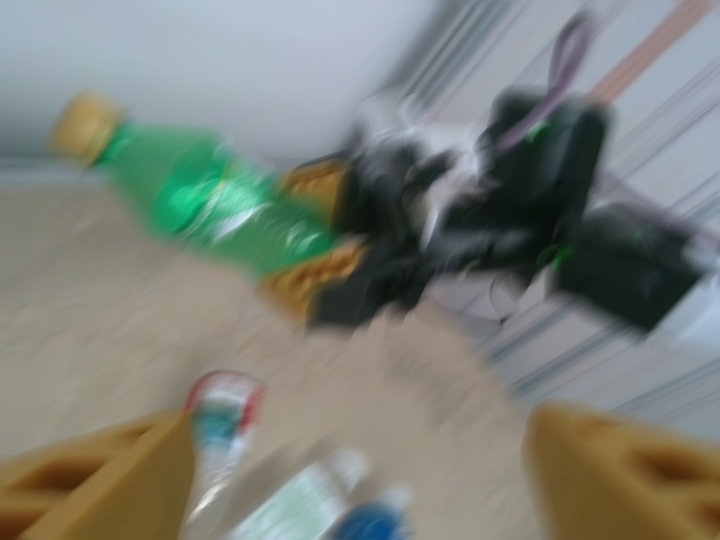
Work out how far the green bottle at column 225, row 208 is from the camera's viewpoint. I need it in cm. 22.5 centimeters
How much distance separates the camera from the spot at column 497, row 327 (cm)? 82.7 centimeters
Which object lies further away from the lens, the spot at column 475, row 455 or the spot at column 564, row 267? the spot at column 475, row 455
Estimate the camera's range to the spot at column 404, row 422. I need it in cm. 57.9 centimeters
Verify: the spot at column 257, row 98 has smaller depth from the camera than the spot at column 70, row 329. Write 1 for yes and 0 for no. 0
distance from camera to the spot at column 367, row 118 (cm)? 23.7 centimeters
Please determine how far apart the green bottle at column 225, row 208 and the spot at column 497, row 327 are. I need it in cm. 70.4 centimeters
